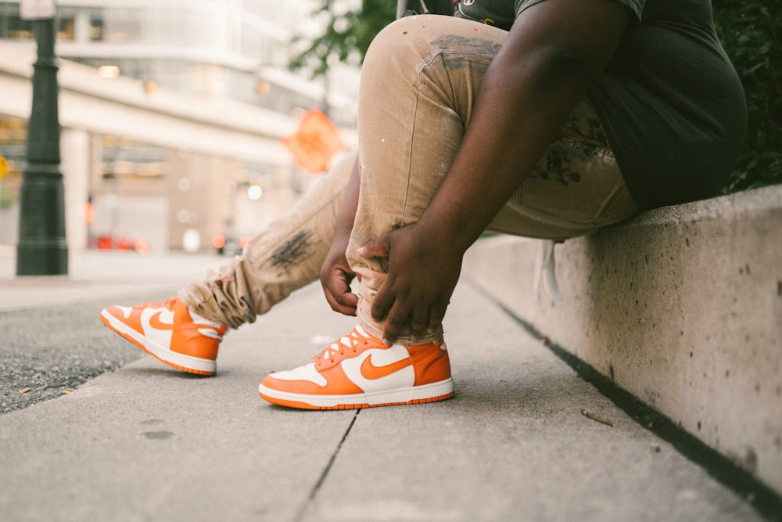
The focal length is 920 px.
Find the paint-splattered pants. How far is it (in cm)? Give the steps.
Location: (414, 169)
Edge pixels: (180, 294), (586, 103)
Size in pixels = sqrt((586 - 180)^2 + (294 - 103)^2) = 449 px
Real size: about 69.7 cm
Distance = focal length * real size / size in pixels = 920 * 69.7 / 449 = 142.8 cm
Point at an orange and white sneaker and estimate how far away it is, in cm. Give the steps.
Location: (364, 376)
Edge pixels: (260, 386), (449, 367)
Size in pixels = sqrt((449 - 260)^2 + (386 - 367)^2) = 190 px
Real size: about 30.4 cm
Distance = focal length * real size / size in pixels = 920 * 30.4 / 190 = 147.2 cm
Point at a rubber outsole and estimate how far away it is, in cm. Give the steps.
Location: (361, 398)
Edge pixels: (261, 397), (452, 394)
Size in pixels = sqrt((452 - 261)^2 + (397 - 394)^2) = 191 px
Real size: about 30.6 cm
Distance = focal length * real size / size in pixels = 920 * 30.6 / 191 = 147.4 cm
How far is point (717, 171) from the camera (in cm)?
143.7
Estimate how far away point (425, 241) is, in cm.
132.5
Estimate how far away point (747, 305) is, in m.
1.143
